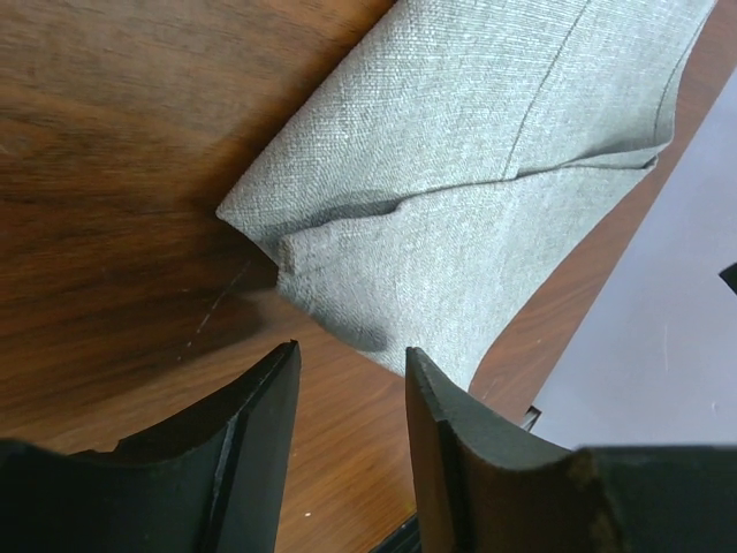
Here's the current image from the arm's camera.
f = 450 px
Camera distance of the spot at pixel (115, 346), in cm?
About 12 cm.

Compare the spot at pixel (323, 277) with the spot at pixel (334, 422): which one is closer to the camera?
The spot at pixel (323, 277).

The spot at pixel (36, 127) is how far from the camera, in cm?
About 8 cm.

